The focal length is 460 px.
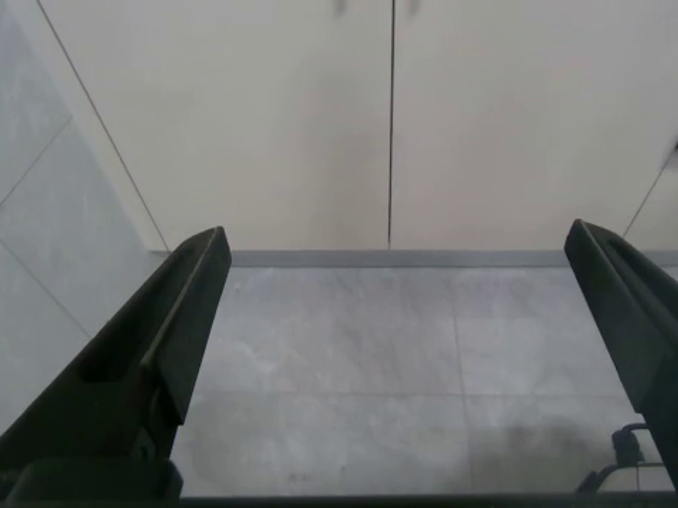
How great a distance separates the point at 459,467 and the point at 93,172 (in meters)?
0.76

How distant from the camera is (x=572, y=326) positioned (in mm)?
890

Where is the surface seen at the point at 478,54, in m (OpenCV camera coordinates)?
(0.179, -0.255, 0.577)

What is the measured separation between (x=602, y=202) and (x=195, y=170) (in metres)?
0.68

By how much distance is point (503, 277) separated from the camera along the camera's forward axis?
979 millimetres

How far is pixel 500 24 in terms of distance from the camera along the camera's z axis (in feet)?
1.79

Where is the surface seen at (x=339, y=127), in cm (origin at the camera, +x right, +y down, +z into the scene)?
(0.3, -18.5, 67.8)

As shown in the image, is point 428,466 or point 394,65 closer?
point 394,65

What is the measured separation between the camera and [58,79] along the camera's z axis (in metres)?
0.64

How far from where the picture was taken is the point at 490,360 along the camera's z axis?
861 mm

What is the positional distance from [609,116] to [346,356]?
0.60 metres

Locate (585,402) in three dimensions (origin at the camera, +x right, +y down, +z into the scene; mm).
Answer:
(447, 270, 795)

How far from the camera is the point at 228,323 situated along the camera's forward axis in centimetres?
96.1

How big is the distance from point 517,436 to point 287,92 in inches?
26.52

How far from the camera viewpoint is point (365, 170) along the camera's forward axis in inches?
28.99

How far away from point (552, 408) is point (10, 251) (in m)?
0.86

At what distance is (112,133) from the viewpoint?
0.71 m

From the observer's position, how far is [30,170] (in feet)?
2.00

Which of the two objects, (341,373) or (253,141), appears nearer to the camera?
(253,141)

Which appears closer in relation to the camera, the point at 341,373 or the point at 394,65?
the point at 394,65

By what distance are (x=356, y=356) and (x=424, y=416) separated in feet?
0.56
